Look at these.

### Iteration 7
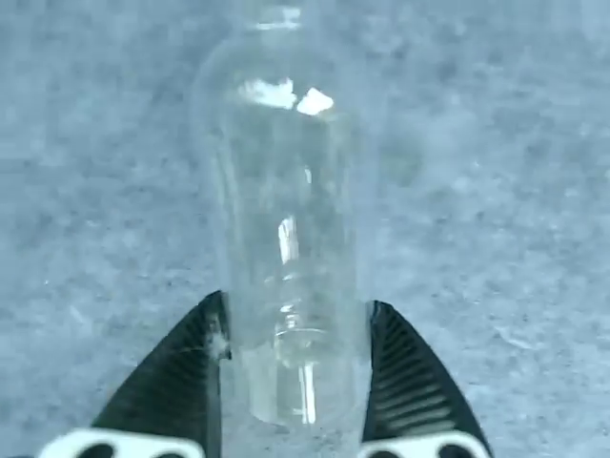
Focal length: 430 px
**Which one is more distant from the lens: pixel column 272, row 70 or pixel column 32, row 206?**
Pixel column 32, row 206


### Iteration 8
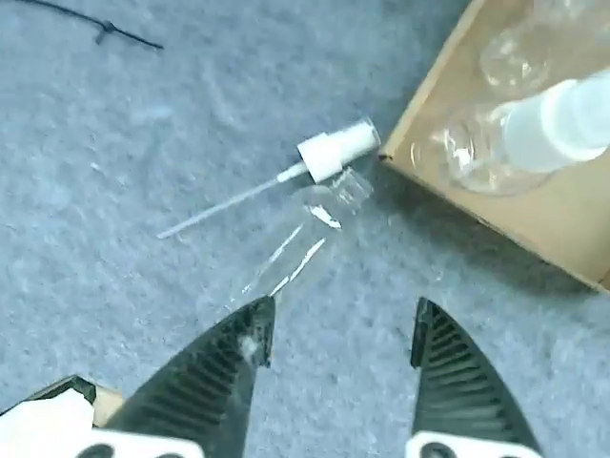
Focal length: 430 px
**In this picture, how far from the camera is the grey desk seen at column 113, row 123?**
Approx. 24.4 centimeters


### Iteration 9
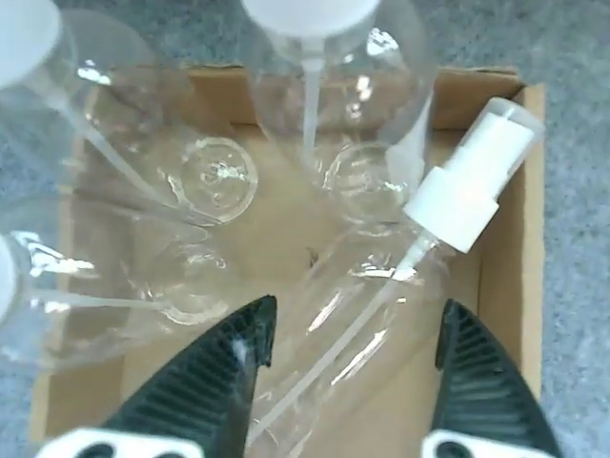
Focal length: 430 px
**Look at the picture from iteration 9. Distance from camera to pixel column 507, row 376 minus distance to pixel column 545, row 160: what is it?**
Approx. -7.2 centimeters

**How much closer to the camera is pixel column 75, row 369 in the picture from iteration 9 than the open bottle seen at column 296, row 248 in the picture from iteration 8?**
9.4 centimeters

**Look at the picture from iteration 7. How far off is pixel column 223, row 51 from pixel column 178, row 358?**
Approx. 7.6 centimeters

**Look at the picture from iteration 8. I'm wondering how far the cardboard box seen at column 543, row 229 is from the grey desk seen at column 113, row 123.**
Approx. 24.4 centimeters

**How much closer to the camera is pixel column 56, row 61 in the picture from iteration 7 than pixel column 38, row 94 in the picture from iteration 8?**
13.3 centimeters

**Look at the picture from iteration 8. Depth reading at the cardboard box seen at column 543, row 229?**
Approx. 23.0 centimeters

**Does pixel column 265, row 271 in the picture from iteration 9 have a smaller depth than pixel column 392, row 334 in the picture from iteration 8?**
Yep

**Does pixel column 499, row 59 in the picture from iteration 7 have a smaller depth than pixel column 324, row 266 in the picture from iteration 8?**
Yep

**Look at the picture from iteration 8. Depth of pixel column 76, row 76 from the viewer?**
Approx. 24.3 centimeters

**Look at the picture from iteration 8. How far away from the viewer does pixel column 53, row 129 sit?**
Approx. 24.8 centimeters

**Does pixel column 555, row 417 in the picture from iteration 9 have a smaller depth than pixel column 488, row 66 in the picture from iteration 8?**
Yep

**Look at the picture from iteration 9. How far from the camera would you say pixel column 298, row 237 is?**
Approx. 17.2 centimeters

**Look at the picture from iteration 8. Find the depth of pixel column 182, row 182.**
Approx. 24.5 centimeters

